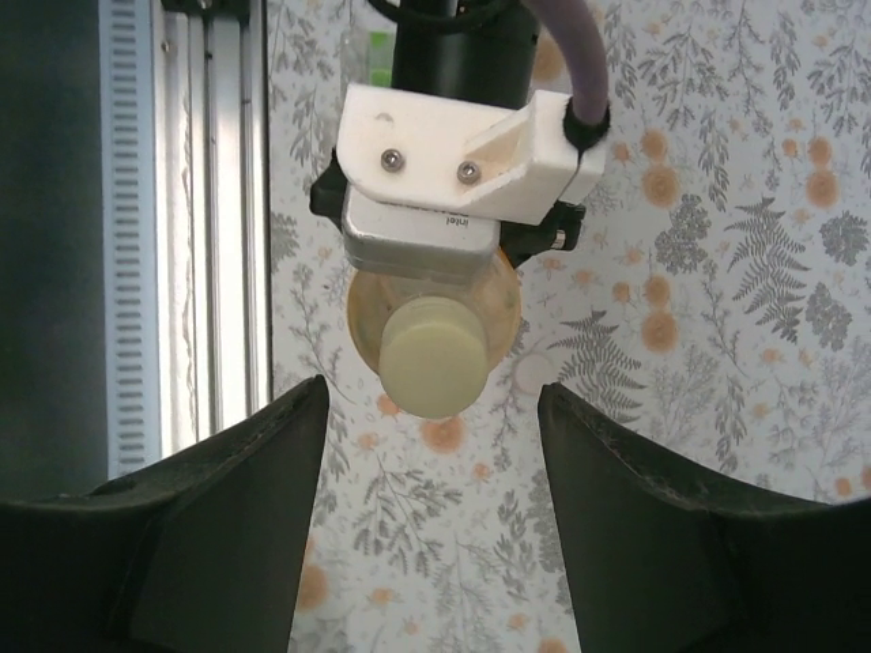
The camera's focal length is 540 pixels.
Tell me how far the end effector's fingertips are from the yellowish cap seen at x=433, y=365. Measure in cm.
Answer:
1.0 centimeters.
